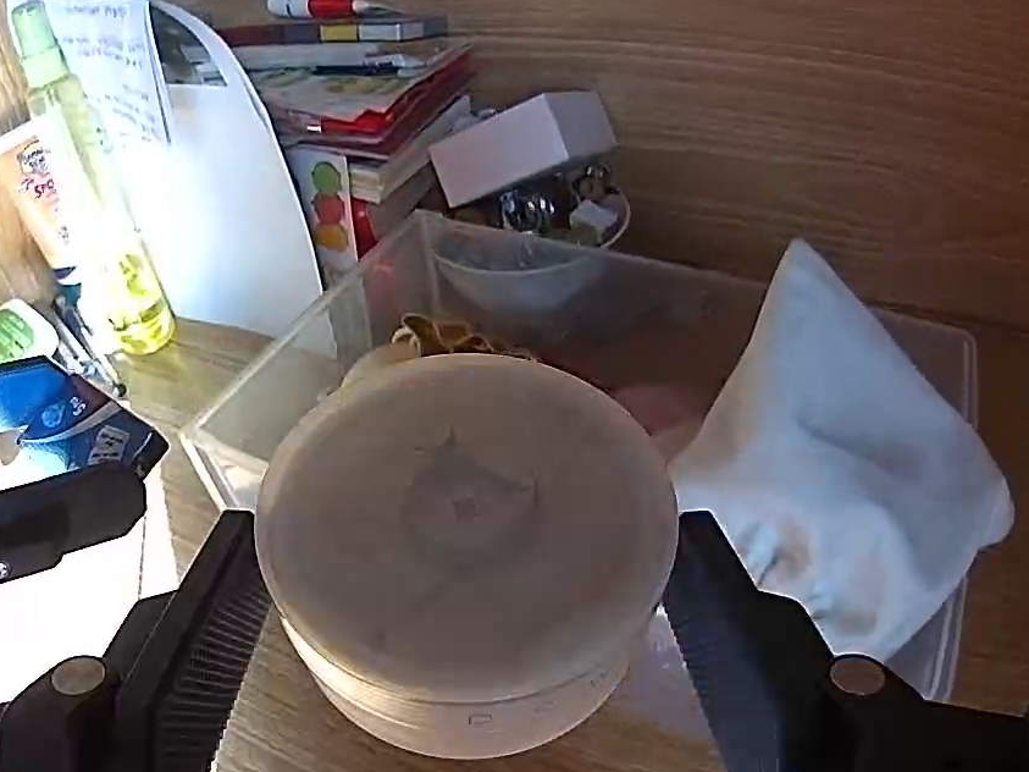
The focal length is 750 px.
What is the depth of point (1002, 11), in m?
0.258
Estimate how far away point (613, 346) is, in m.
0.344
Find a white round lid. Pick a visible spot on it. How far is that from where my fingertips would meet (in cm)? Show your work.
Where the fingertips would meet: pixel (469, 546), depth ≈ 12.9 cm
White round lid: pixel (463, 522), depth ≈ 10.5 cm
Ahead = object depth - fingertip depth = 10.5 - 12.9 = -2.4 cm
Right of the fingertips ≈ -0.1 cm
Down from the fingertips ≈ -1.0 cm
Total distance = √(ahead² + right² + down²) = √((-2.4)² + (-0.1)² + (-1.0)²) = 2.6 cm
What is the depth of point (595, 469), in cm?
11.2
